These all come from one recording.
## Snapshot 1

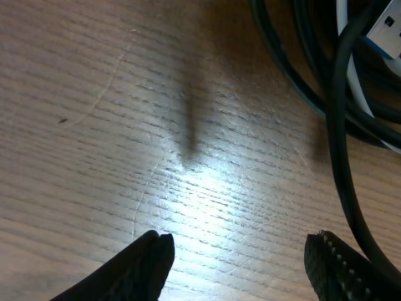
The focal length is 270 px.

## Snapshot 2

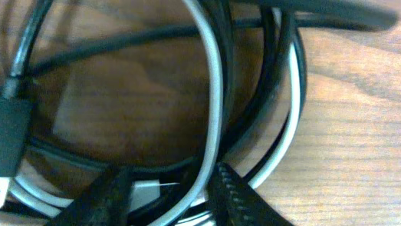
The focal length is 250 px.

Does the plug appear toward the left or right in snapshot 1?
right
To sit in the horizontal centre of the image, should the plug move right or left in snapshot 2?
right
